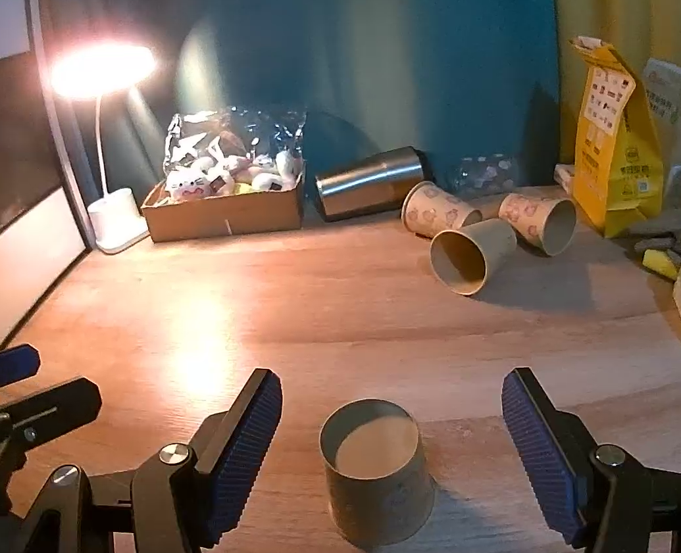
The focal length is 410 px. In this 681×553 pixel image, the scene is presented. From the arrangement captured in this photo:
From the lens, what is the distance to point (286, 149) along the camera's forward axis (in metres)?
0.62

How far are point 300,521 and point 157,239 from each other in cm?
51.0

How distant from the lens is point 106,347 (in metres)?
0.41

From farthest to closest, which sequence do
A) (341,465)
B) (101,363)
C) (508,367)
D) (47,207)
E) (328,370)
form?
(47,207), (101,363), (328,370), (508,367), (341,465)

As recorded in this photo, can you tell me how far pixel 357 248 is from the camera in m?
0.52

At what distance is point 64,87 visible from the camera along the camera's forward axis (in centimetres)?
43.7

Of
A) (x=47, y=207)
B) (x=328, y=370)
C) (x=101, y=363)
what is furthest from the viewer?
(x=47, y=207)

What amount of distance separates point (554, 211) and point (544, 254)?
0.06 metres

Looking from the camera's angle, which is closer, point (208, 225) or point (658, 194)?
point (658, 194)

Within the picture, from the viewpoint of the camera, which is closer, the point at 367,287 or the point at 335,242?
the point at 367,287

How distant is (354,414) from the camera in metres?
0.21

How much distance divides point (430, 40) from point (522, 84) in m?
0.17

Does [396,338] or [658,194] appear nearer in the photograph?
[396,338]

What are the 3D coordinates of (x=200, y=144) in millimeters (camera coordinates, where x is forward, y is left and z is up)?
(585, 223, 202)

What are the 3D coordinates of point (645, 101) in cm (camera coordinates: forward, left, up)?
(34.6, -35.2, 20.9)

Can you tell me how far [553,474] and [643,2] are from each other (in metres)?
0.70

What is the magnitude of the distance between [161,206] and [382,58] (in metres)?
0.40

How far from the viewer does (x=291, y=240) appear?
56.2 centimetres

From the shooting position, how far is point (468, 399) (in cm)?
30.2

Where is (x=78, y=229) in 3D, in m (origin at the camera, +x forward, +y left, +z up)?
(0.612, 0.471, 0.079)

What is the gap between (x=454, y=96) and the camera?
56.2cm

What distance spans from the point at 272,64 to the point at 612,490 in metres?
0.65

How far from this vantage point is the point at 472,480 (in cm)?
24.2
